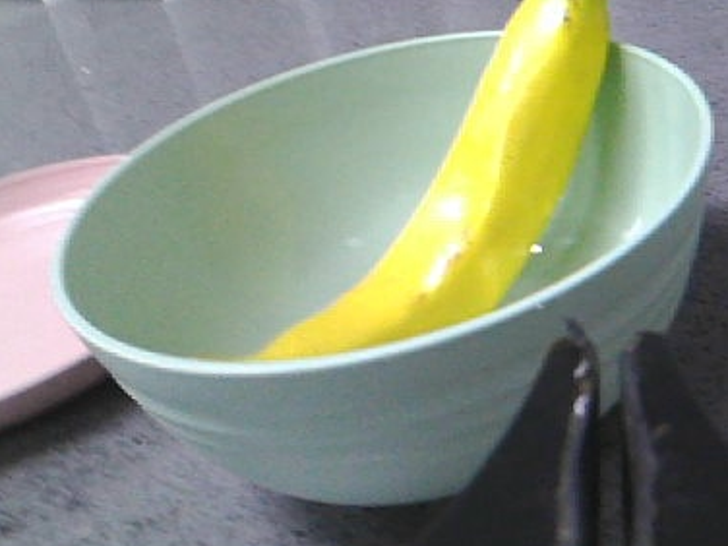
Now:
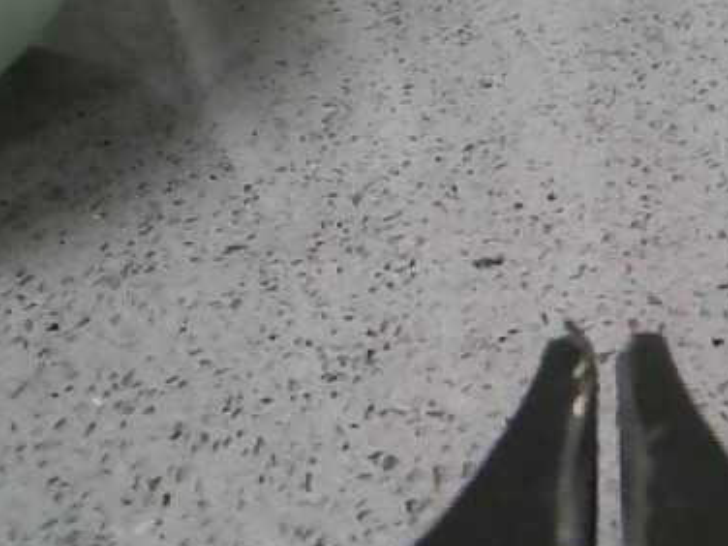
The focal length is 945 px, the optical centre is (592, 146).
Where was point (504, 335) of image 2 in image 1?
out of view
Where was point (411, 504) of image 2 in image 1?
out of view
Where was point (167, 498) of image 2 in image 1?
out of view
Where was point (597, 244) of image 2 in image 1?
out of view
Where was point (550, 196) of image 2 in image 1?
out of view
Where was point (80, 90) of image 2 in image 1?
hidden
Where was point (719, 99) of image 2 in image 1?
out of view
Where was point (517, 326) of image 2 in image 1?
out of view
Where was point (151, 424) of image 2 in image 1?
out of view
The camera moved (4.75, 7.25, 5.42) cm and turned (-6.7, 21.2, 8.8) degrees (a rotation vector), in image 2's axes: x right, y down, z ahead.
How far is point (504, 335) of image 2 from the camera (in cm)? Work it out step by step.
Match in image 1: out of view, so can't triangulate
Estimated depth ≈ 17.5 cm
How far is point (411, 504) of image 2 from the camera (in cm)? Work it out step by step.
Match in image 1: out of view, so can't triangulate
Estimated depth ≈ 14.9 cm
